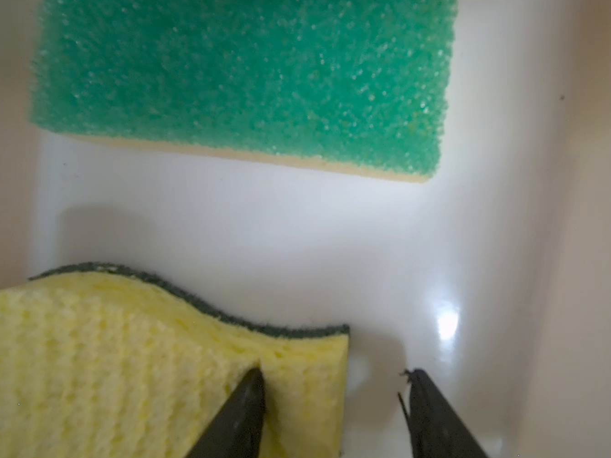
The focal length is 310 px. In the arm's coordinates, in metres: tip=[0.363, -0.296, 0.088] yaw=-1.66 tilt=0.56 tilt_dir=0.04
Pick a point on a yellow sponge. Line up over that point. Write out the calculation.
Yellow sponge: at (101, 373)
Where the gripper would land: (336, 385)
Offset right in the picture: about -0.069 m
Offset up in the picture: about 0.005 m
Picture right, in the arm's axes = (cos(yaw), sin(yaw)) = (cos(-1.66), sin(-1.66)) = (-0.089, -0.996)
Picture up, in the arm's axes = (-sin(yaw), cos(yaw)) = (0.996, -0.089)
Move = offset right * picture right + offset up * picture up = -0.069 * (-0.089, -0.996) + 0.005 * (0.996, -0.089) = (0.011, 0.068) m
New position = tip + move = (0.363, -0.296) + (0.011, 0.068) = (0.374, -0.228) m
Distance to move = sqrt(0.011^2 + 0.068^2) = 0.069 m
Already lined up (within 0.02 m)? 0.069 >= 0.02, so no
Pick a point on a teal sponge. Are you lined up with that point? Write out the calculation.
Teal sponge: at (269, 48)
Where the gripper would land: (336, 385)
Offset right in the picture: about -0.018 m
Offset up in the picture: about 0.094 m
Picture right, in the arm's axes = (cos(yaw), sin(yaw)) = (cos(-1.66), sin(-1.66)) = (-0.089, -0.996)
Picture up, in the arm's axes = (-sin(yaw), cos(yaw)) = (0.996, -0.089)
Move = offset right * picture right + offset up * picture up = -0.018 * (-0.089, -0.996) + 0.094 * (0.996, -0.089) = (0.095, 0.010) m
New position = tip + move = (0.363, -0.296) + (0.095, 0.010) = (0.458, -0.286) m
Distance to move = sqrt(0.095^2 + 0.010^2) = 0.096 m
Lined up (within 0.02 m)? 0.096 >= 0.02, so no
